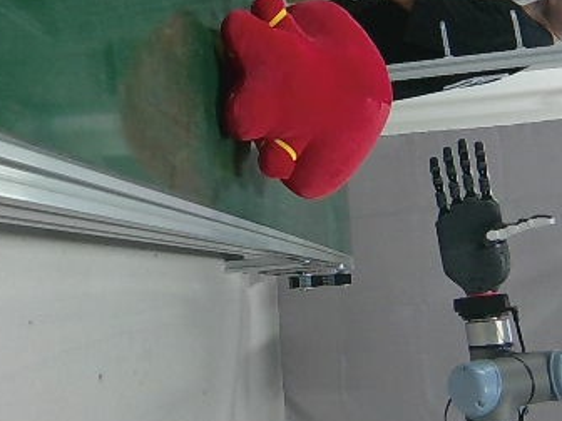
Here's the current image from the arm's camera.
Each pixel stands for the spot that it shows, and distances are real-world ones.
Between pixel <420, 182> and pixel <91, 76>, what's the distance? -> approx. 1428 mm
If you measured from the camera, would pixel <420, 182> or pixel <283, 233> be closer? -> pixel <283, 233>
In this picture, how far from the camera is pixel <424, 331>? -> approx. 1670 mm
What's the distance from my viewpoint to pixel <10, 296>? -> approx. 619 mm
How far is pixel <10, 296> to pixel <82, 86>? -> approx. 360 mm
